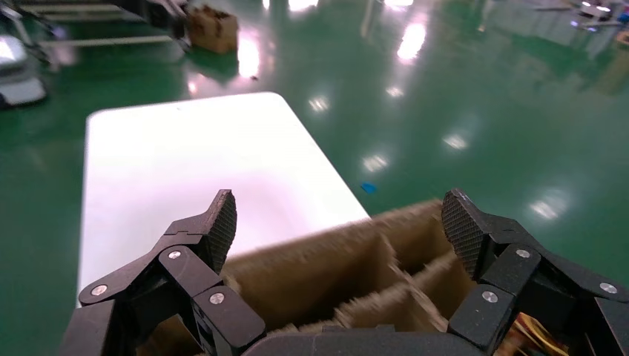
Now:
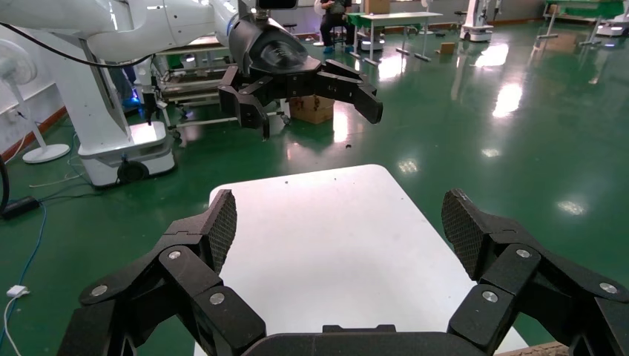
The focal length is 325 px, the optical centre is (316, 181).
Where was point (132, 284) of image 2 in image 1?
on the gripper
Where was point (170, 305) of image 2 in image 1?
on the gripper
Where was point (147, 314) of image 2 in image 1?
on the gripper
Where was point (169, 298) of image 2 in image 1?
on the gripper
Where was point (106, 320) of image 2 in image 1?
on the gripper
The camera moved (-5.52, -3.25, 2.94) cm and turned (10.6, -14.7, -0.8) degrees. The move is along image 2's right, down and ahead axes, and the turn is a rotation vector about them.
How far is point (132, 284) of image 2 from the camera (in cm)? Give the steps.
Same point in image 1: it moves with the camera, so can't triangulate
Estimated depth ~ 9.0 cm
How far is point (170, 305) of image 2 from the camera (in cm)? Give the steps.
Same point in image 1: it moves with the camera, so can't triangulate
Estimated depth ~ 10.0 cm
